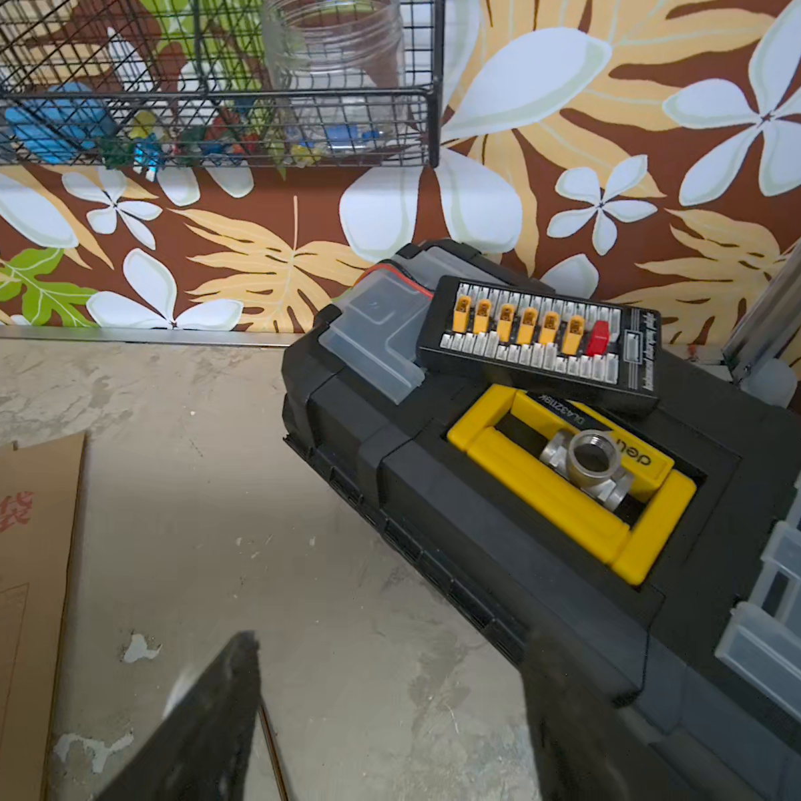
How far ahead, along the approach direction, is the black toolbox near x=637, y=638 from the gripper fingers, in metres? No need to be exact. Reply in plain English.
The black toolbox lies ahead of the gripper tips, along the gripper axis, by 0.08 metres.
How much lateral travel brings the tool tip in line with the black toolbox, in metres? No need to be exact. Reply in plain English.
Taken left-right from the claw, the black toolbox is located 0.11 metres to the right.
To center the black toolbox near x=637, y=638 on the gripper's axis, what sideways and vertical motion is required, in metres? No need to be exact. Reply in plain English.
In the gripper's frame, pointing the fingers straight at the black toolbox near x=637, y=638 calls for a shift of 0.11 metres to the right and 0.10 metres down.
